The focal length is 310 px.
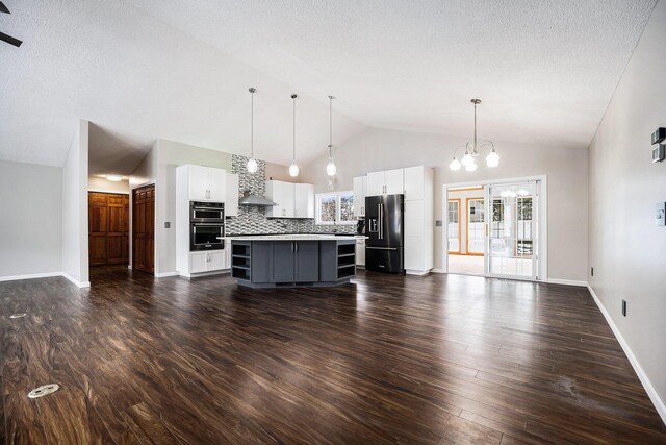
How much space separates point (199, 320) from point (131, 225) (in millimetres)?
5746

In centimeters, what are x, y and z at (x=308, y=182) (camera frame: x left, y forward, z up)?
(72, 916, 116)

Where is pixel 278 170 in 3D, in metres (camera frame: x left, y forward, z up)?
(1.55, 8.82, 1.47)

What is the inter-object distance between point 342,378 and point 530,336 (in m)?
2.02

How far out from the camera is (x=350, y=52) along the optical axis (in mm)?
3354

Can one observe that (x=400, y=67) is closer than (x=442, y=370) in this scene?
No

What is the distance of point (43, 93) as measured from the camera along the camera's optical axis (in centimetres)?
459

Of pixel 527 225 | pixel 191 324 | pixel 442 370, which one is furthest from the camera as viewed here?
pixel 527 225

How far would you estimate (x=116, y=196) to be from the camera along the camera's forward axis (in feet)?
28.9

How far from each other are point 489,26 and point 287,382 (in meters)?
2.96

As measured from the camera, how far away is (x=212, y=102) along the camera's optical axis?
567 centimetres

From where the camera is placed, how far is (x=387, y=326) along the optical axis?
10.8ft

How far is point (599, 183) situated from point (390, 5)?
3.54 m

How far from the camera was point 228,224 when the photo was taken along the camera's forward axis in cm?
731

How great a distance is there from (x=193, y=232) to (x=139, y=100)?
8.32 ft

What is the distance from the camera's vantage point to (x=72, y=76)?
4367 millimetres

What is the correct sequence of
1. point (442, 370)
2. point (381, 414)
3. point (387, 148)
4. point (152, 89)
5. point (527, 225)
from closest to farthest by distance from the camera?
point (381, 414)
point (442, 370)
point (152, 89)
point (527, 225)
point (387, 148)

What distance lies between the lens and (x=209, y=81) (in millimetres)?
5121

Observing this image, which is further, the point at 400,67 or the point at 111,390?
the point at 400,67

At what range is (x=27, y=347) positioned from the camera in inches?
108

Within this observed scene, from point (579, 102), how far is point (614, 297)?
206 centimetres

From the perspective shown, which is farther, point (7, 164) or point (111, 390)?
point (7, 164)

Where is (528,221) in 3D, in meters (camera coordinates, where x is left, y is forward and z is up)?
(-3.69, 5.89, 0.02)
